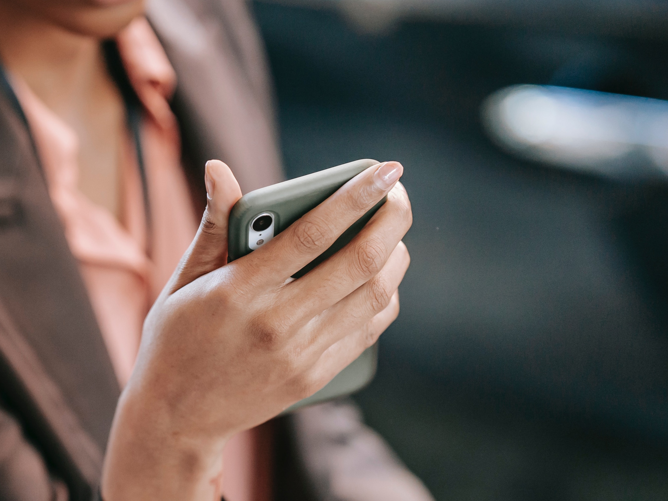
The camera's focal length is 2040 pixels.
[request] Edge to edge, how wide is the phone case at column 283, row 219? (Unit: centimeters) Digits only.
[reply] 8.5
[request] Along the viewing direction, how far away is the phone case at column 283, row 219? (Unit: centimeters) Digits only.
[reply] 107.2
